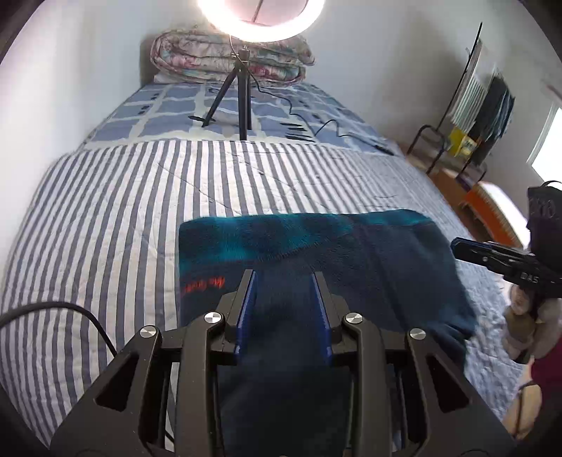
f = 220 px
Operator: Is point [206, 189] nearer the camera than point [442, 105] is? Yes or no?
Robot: Yes.
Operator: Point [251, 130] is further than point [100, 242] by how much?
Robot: 0.313 metres more distance.
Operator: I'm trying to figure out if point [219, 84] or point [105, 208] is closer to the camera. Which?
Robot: Point [105, 208] is the nearer one.
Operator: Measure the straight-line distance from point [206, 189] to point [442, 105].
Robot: Around 2.635 metres, point to point.
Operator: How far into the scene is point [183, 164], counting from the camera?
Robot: I'd estimate 0.333 metres.
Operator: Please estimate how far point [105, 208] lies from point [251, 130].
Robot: Roughly 0.392 metres in a straight line.
